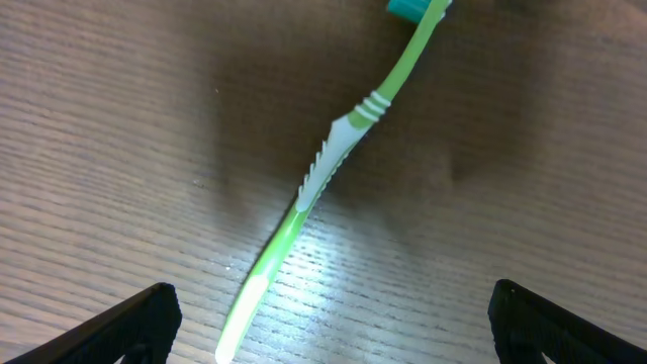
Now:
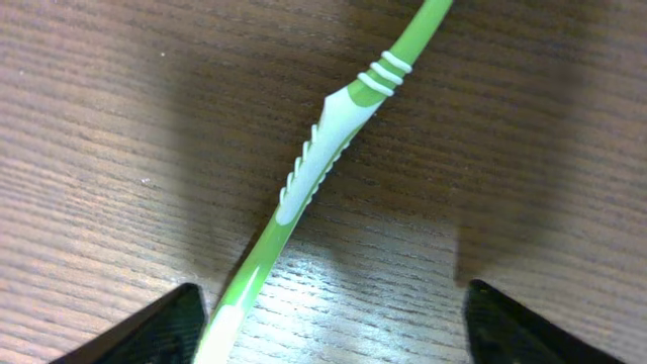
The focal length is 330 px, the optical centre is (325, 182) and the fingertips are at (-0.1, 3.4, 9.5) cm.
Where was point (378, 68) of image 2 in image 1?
[368, 103]
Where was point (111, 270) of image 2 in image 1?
[164, 252]
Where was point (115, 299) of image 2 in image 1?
[166, 277]
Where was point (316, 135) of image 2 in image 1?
[325, 148]
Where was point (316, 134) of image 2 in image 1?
[325, 147]
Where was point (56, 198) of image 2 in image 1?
[127, 195]
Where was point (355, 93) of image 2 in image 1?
[352, 120]
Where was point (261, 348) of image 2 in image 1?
[279, 315]
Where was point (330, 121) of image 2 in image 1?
[334, 138]
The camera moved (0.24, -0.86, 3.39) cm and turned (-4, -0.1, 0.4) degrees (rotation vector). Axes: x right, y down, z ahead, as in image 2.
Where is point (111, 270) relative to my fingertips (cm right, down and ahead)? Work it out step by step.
In image 1: (164, 252)
Lens distortion: small
Without the rotation = (164, 252) rotated by (4, 0.1, -0.4) degrees = (167, 229)
Shift in x = 167 − 111 = 56 px
Pixels from centre = 167 − 325 = -158 px
Depth = (focal length × move right − pixels from centre × move ahead) / shift = (330 × 0.24 − (-158) × 3.39) / 56 = (79.2 − (-535.62)) / 56 = 614.82 / 56 = 11.0 cm
Right of the camera = (x − centre x) × depth / focal length = (111 − 325) × 11.0 / 330 = -7.1 cm
Down from the camera = (y − centre y) × depth / focal length = (270 − 182) × 11.0 / 330 = 2.9 cm
Offset = (right, down, depth) − fingertips = (-7.1, 2.9, 11.0) − (-0.1, 3.4, 9.5) = (-7.0, -0.5, 1.5) cm
Between the fingers? no
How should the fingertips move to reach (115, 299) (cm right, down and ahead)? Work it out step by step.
In image 1: (166, 277)
Lens distortion: small
Without the rotation = (166, 277) rotated by (4, 0.1, -0.4) degrees = (170, 254)
Shift in x = 170 − 115 = 55 px
Pixels from centre = 170 − 325 = -155 px
Depth = (focal length × move right − pixels from centre × move ahead) / shift = (330 × 0.24 − (-155) × 3.39) / 55 = (79.2 − (-525.45)) / 55 = 604.65 / 55 = 11.0 cm
Right of the camera = (x − centre x) × depth / focal length = (115 − 325) × 11.0 / 330 = -7.0 cm
Down from the camera = (y − centre y) × depth / focal length = (299 − 182) × 11.0 / 330 = 3.9 cm
Offset = (right, down, depth) − fingertips = (-7.0, 3.9, 11.0) − (-0.1, 3.4, 9.5) = (-6.9, 0.5, 1.5) cm
Between the fingers? no
